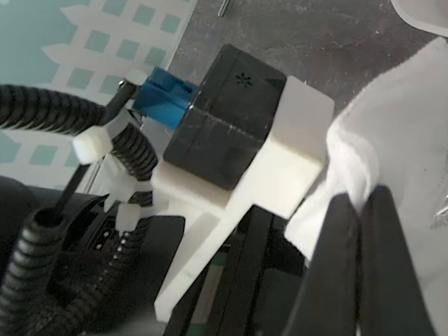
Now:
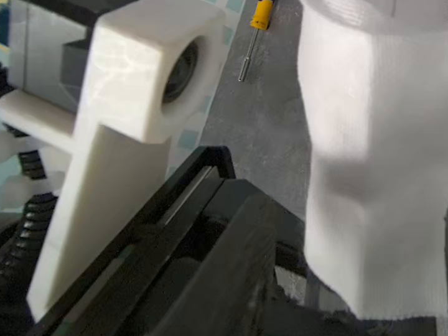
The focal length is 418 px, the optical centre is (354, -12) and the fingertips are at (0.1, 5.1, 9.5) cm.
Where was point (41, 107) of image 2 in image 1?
[193, 181]
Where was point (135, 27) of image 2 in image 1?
[297, 144]
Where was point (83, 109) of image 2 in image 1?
[239, 192]
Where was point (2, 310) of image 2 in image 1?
[116, 294]
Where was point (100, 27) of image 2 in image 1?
[269, 142]
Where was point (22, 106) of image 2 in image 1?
[176, 178]
